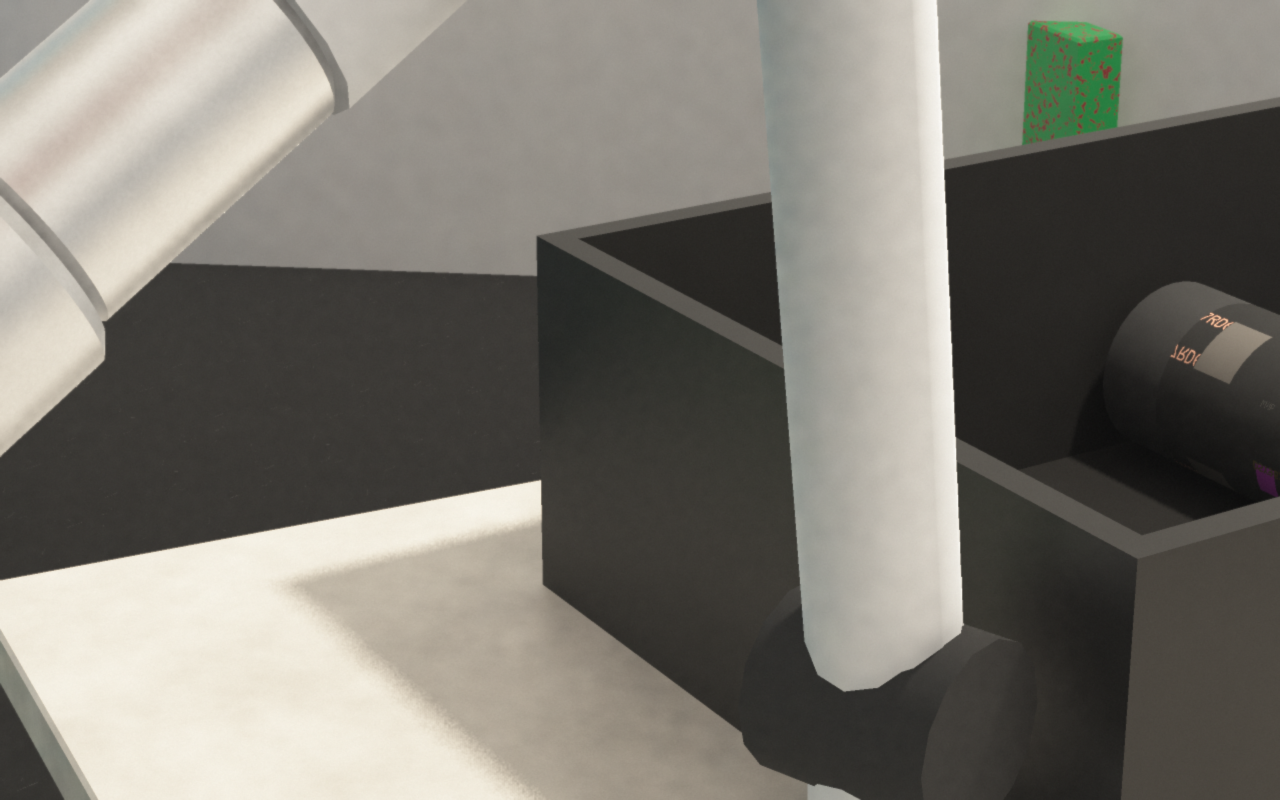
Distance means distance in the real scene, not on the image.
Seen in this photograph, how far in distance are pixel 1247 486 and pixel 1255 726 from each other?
38.4 centimetres

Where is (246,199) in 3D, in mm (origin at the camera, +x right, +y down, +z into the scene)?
(-553, -282, 3830)

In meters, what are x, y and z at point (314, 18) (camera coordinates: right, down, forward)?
(-0.065, -0.076, 0.546)

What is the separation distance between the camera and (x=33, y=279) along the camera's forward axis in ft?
1.71

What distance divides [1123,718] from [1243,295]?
0.57 metres

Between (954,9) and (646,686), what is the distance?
255.9 centimetres

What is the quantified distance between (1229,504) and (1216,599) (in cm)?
44.2

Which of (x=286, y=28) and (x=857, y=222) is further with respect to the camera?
(x=857, y=222)

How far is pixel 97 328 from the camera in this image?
0.54m

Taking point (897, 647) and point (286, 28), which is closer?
point (286, 28)

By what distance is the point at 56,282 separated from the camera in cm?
52.3

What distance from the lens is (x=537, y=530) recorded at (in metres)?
1.32

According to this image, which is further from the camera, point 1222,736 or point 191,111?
point 1222,736

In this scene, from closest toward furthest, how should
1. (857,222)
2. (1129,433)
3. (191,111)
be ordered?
(191,111) < (857,222) < (1129,433)

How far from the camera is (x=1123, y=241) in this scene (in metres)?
1.37

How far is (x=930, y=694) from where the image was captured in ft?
2.88

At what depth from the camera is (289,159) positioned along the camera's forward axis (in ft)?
12.47

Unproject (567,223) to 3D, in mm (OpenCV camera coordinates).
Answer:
(-101, -245, 3786)

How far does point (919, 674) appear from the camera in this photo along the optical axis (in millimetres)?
885

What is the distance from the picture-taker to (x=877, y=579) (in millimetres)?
871

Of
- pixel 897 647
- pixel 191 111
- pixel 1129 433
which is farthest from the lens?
pixel 1129 433

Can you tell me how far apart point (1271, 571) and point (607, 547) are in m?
0.36

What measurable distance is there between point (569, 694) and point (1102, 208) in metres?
0.39
